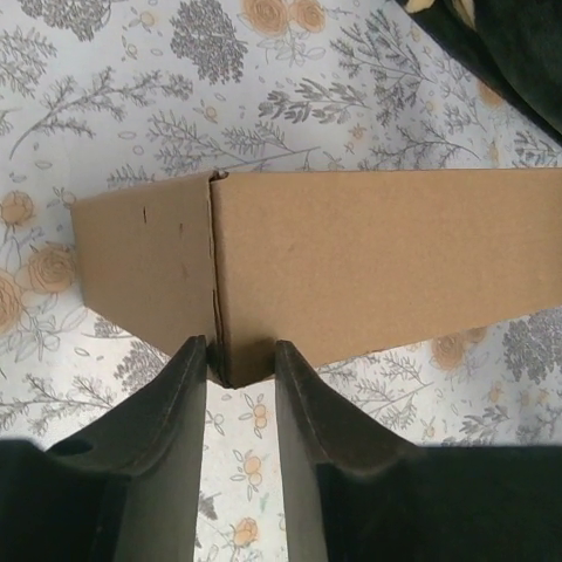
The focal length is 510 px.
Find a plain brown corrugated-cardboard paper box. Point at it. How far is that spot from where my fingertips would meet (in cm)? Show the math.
Where the fingertips would meet: pixel (243, 349), depth ≈ 14.9 cm
Plain brown corrugated-cardboard paper box: pixel (353, 264), depth ≈ 16.0 cm
Forward = object depth - fingertip depth = 16.0 - 14.9 = 1.1 cm
Right of the fingertips ≈ 3.5 cm
Down from the fingertips ≈ -2.6 cm
Distance = √(forward² + right² + down²) = √(1.1² + 3.5² + (-2.6)²) = 4.5 cm
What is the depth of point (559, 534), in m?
0.031
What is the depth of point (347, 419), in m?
0.088
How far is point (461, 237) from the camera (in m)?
0.183
